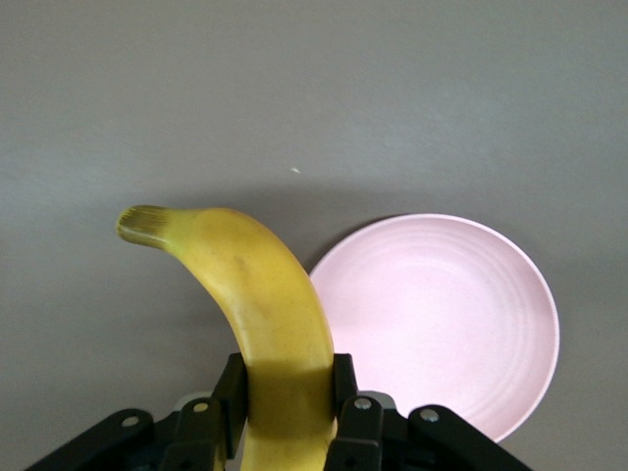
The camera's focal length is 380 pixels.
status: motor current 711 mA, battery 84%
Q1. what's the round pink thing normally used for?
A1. serving food

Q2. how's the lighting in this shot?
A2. a bit dim, with soft shadows

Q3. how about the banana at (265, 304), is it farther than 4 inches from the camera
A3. yes

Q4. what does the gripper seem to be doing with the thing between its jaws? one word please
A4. grasping

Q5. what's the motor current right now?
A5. the motor current is 711 mA.

